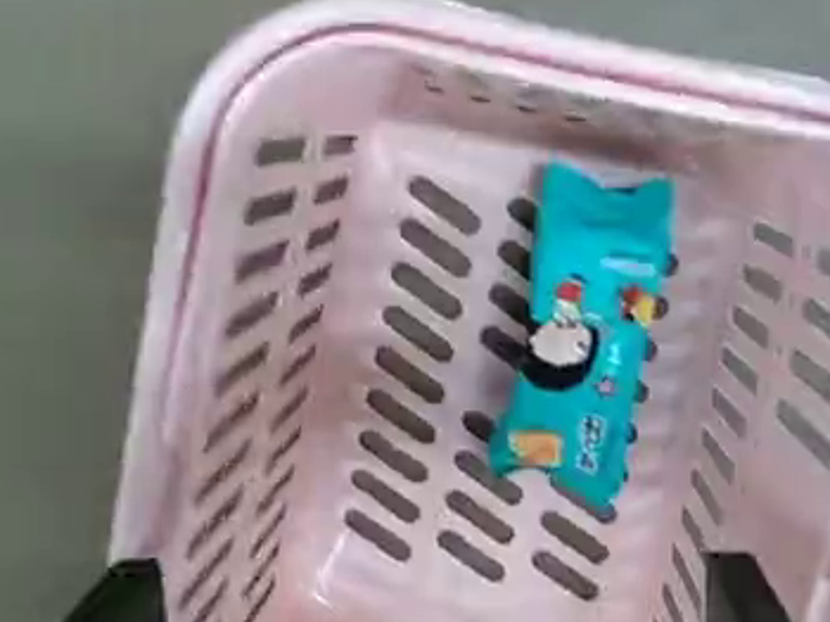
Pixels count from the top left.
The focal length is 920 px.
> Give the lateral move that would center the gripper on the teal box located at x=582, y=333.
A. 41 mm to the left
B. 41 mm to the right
B. 41 mm to the right
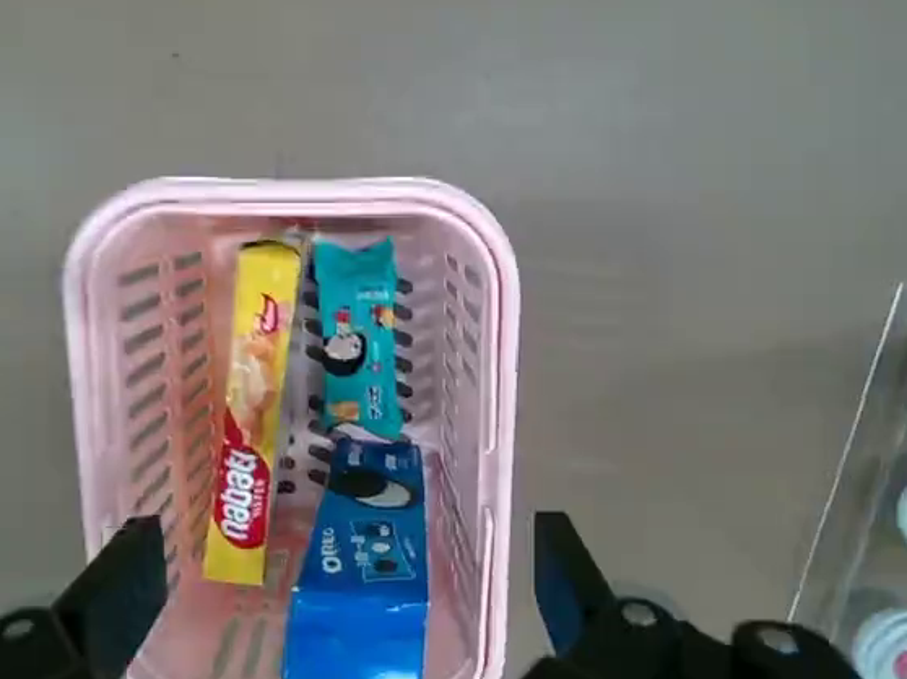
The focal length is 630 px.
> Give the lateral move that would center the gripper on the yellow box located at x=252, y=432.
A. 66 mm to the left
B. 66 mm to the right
A. 66 mm to the left
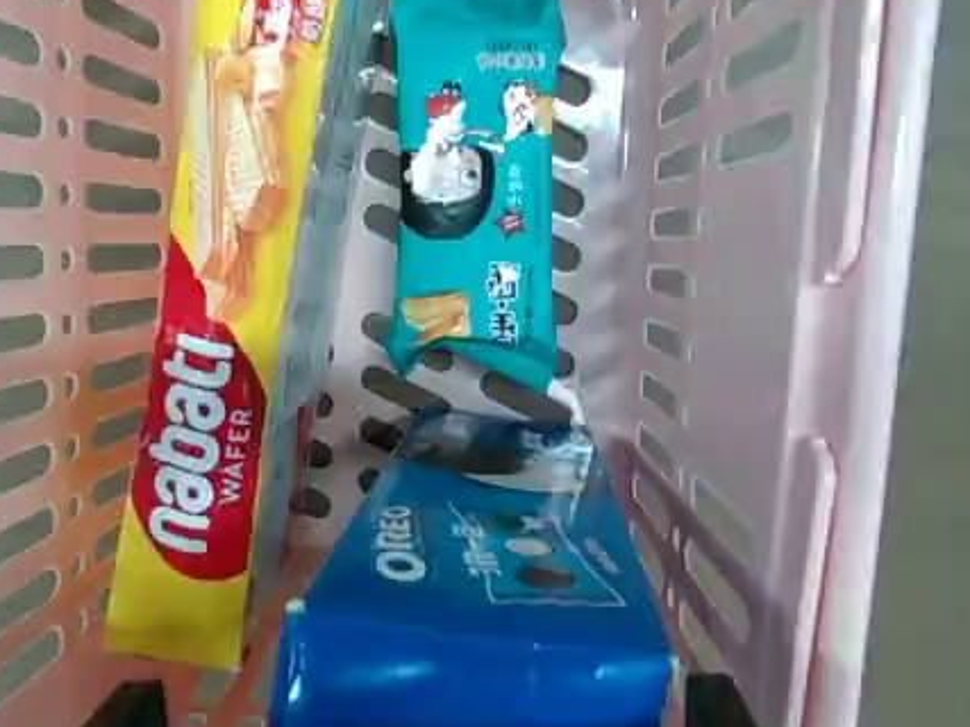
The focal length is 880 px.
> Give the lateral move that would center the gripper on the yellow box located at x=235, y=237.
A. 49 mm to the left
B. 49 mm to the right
A. 49 mm to the left
